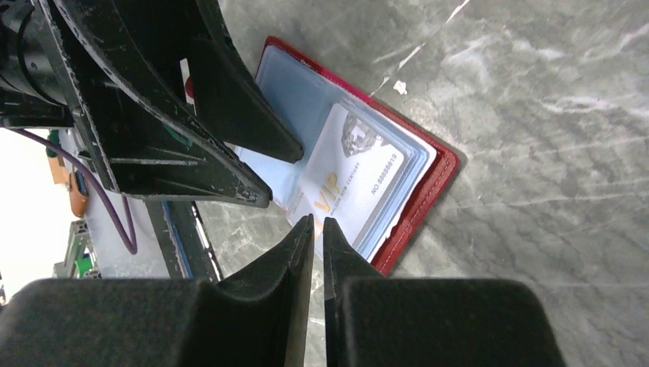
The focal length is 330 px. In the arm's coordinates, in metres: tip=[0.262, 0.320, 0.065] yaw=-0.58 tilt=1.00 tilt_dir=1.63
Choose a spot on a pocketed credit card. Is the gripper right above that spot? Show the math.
Pocketed credit card: pixel (354, 164)
Spot straight below the gripper: (374, 209)
Gap right in the picture ≈ -0.013 m
Gap up in the picture ≈ 0.023 m
Picture right, in the arm's axes = (cos(yaw), sin(yaw)) = (cos(-0.58), sin(-0.58)) = (0.836, -0.548)
Picture up, in the arm's axes = (-sin(yaw), cos(yaw)) = (0.548, 0.836)
Move = gap right × picture right + gap up × picture up = -0.013 × (0.836, -0.548) + 0.023 × (0.548, 0.836) = (0.002, 0.026) m
Goal = tip + move = (0.262, 0.320) + (0.002, 0.026) = (0.264, 0.346) m
Length of the move = √(0.002² + 0.026²) = 0.026 m
Lined up (within 0.02 m)? 0.026 ≥ 0.02, so no
